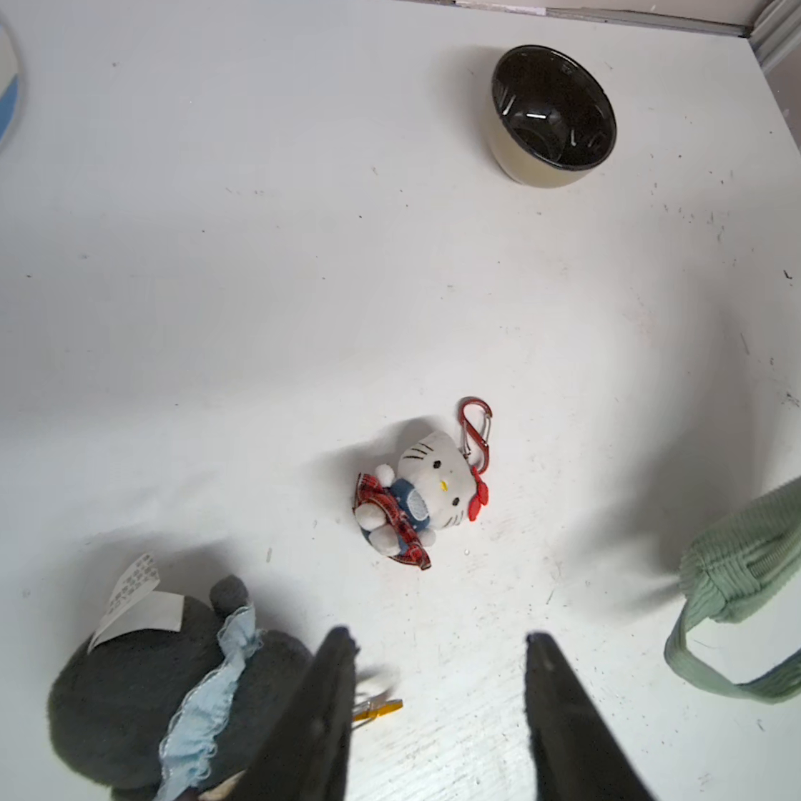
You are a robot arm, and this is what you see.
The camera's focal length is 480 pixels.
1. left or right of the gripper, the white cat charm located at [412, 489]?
Pretty sure it's left.
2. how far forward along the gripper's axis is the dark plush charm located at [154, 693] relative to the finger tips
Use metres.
The dark plush charm located at [154, 693]: 0.060 metres.
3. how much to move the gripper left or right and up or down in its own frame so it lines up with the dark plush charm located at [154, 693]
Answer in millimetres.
Shift 119 millimetres left and 109 millimetres down.
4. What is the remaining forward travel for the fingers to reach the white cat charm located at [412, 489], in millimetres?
Estimated 166 millimetres.
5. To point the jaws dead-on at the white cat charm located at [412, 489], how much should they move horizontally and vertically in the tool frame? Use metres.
Shift 0.019 metres left and 0.097 metres down.
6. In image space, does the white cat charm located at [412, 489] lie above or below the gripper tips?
In the picture, the white cat charm located at [412, 489] is above the gripper tips.
